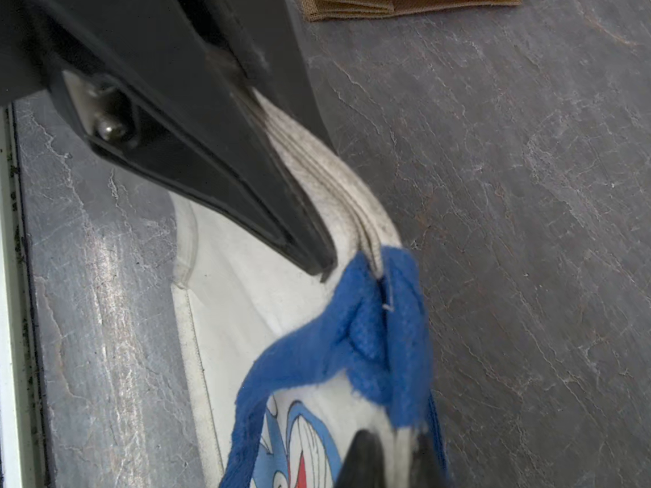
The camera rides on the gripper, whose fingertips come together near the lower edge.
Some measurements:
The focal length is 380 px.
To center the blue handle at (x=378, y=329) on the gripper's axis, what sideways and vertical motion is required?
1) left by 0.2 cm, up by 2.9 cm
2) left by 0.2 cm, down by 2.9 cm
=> 1) left by 0.2 cm, up by 2.9 cm
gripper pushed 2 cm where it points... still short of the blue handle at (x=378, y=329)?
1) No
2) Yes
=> 1) No
